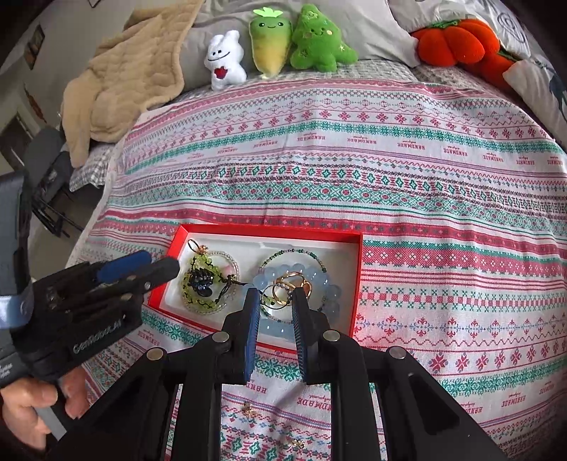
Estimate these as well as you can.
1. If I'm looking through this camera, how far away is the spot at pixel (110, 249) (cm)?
29
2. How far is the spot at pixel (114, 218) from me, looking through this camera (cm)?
35
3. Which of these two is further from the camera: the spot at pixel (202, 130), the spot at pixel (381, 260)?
spot at pixel (202, 130)
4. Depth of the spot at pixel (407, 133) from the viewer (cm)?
24
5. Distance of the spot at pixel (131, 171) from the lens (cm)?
46
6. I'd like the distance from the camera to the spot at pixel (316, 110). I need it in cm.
29
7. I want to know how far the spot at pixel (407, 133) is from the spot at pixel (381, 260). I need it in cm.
20
